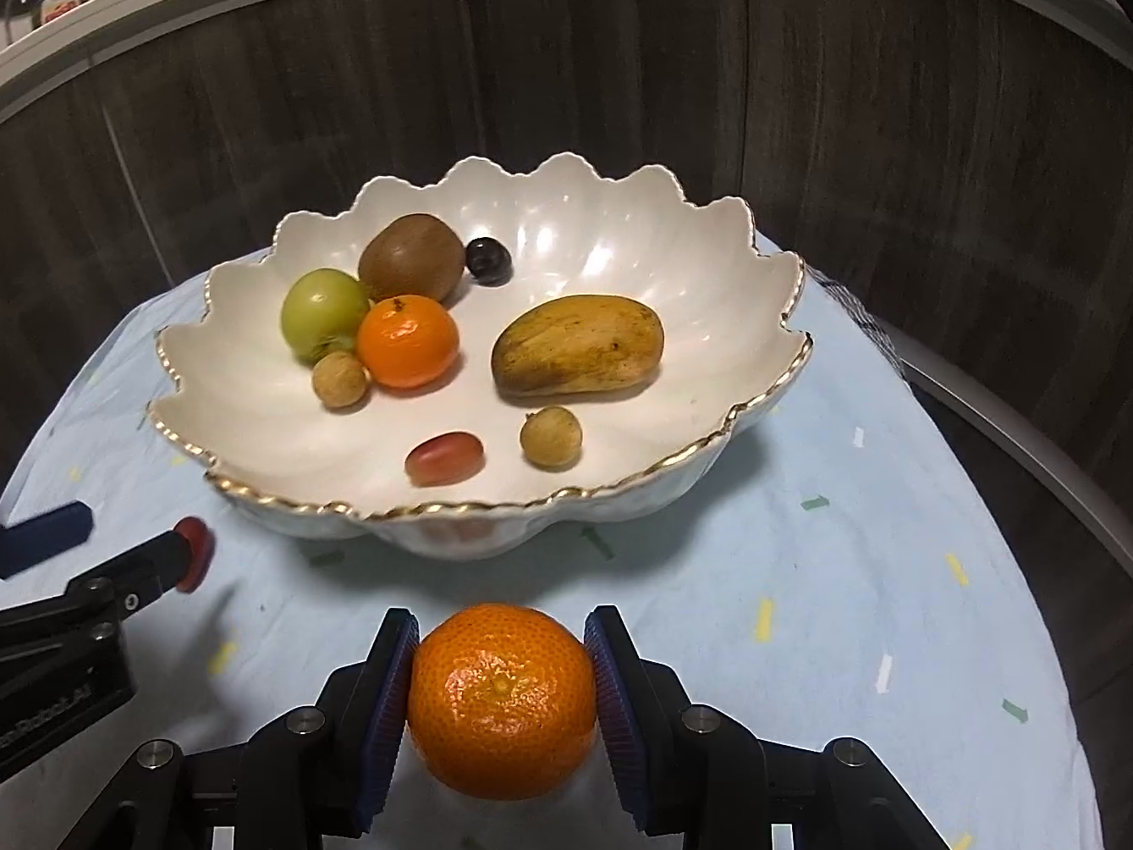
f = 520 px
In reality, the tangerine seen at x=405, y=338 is 4.7 centimeters wide.
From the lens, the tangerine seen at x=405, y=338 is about 21.8 centimeters away.
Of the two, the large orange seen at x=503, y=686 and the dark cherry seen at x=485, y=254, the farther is the dark cherry.
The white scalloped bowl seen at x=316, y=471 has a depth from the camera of 20.5 centimeters.
